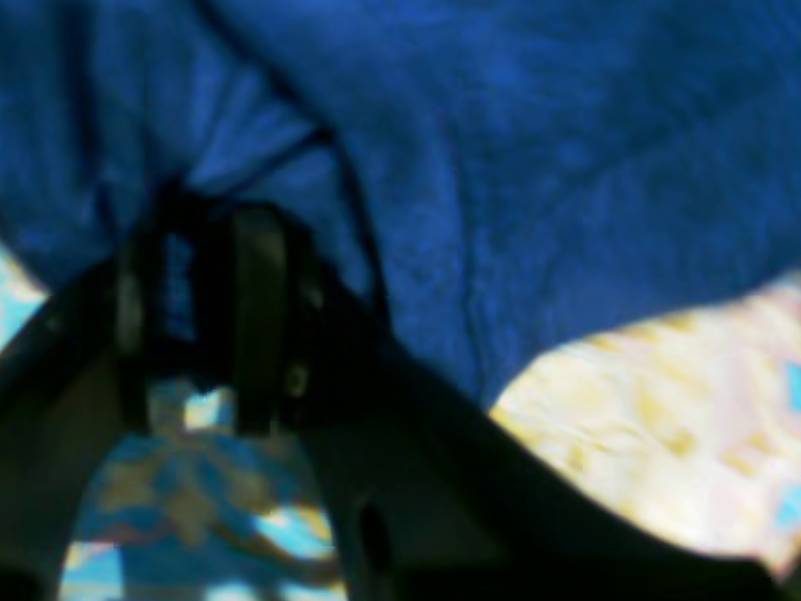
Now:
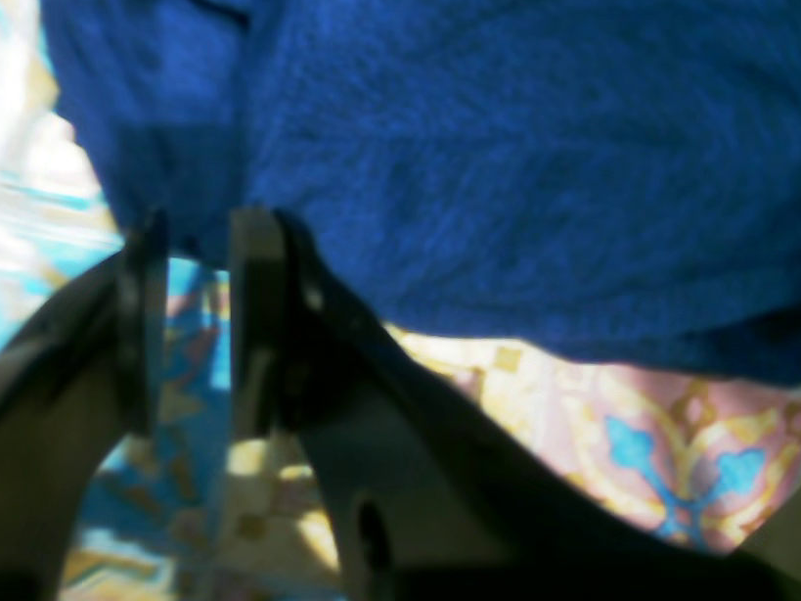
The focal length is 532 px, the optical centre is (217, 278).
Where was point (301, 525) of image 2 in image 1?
hidden
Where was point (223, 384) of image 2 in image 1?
hidden
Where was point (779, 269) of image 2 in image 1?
out of view
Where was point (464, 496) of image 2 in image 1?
on the gripper
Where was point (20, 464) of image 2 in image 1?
on the gripper
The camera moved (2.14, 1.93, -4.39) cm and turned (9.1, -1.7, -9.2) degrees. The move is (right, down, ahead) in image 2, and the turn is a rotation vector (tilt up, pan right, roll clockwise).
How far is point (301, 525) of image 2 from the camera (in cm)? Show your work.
In image 1: hidden, so can't triangulate
Estimated depth: about 16.2 cm
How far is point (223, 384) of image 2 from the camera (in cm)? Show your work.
In image 1: hidden, so can't triangulate
Estimated depth: about 16.3 cm
